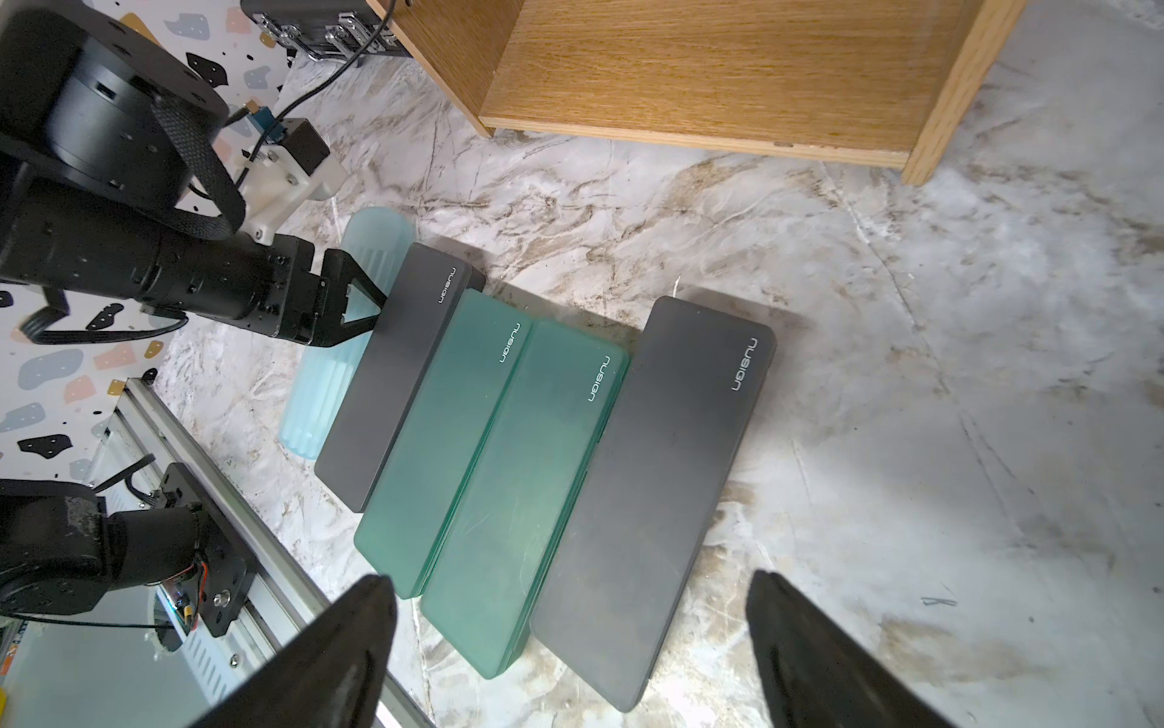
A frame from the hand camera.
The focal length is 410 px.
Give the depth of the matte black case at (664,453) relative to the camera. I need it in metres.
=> Depth: 0.218m.
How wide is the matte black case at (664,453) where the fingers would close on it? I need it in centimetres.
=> About 6.8cm, judging by the image.
